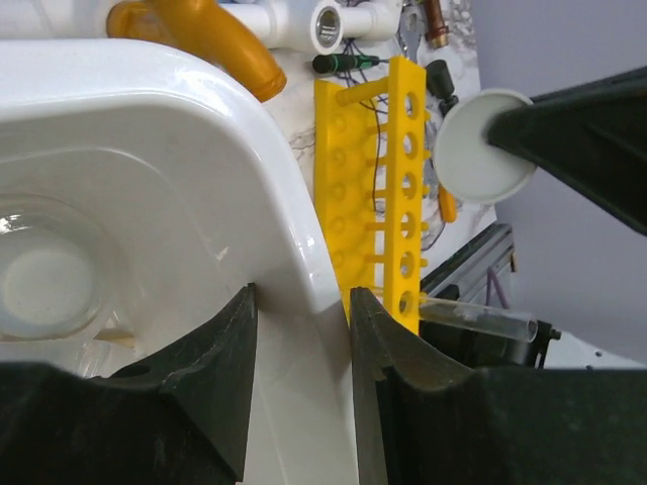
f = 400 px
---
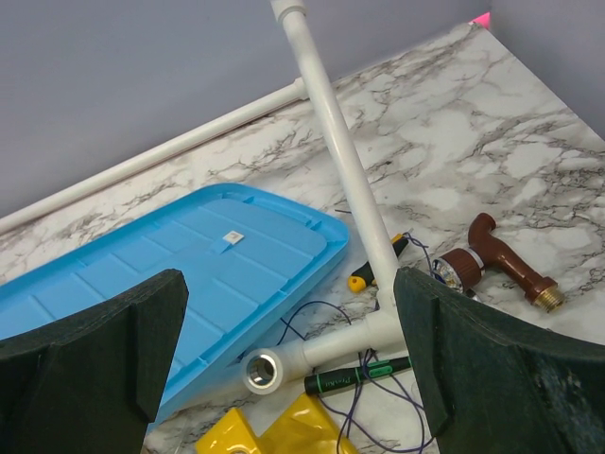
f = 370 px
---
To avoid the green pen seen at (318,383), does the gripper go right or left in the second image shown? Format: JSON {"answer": "left"}
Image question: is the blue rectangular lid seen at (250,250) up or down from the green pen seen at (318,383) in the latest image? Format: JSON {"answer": "up"}
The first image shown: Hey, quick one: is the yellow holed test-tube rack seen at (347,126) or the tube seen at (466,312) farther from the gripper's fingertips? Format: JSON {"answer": "yellow holed test-tube rack"}
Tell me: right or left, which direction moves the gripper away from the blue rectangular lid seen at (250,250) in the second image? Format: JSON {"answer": "right"}
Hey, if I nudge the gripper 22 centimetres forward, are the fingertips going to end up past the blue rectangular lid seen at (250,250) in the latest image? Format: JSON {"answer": true}
